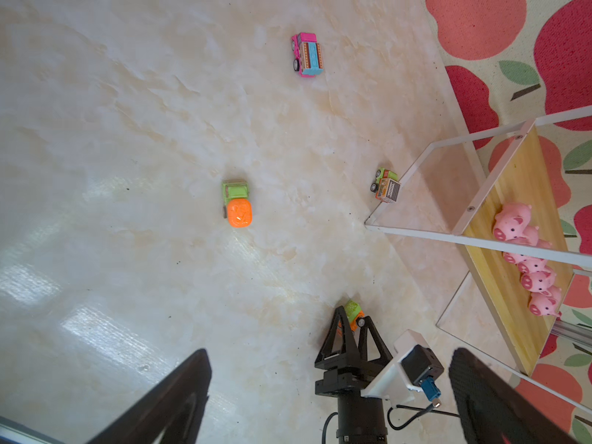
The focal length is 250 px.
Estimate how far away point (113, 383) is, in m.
0.25
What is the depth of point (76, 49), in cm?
22.2
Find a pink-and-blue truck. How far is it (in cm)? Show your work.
Location: (305, 47)
Edges: (294, 55), (321, 53)
Size in pixels = sqrt((321 - 294)^2 + (55 - 53)^2) = 27 px
True size ≈ 3.4 cm
Depth = focal length * true size / size in pixels = 250 * 3.4 / 27 = 31.5 cm
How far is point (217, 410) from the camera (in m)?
0.31
